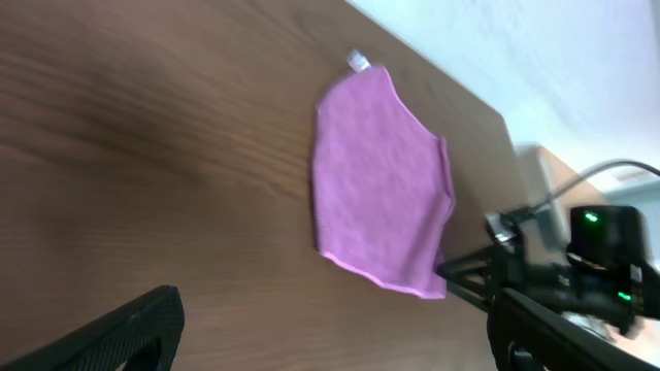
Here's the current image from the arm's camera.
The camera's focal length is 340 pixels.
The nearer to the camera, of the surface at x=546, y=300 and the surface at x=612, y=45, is the surface at x=546, y=300.
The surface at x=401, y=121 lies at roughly 21.1 in from the camera.
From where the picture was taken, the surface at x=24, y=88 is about 8.2 in away.
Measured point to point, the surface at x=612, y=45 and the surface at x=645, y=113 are 19.7 in apart.
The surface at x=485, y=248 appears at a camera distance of 16.0 in.
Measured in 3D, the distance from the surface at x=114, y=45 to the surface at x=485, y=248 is 16.8 in.
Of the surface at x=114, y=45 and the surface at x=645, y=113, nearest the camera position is the surface at x=114, y=45.
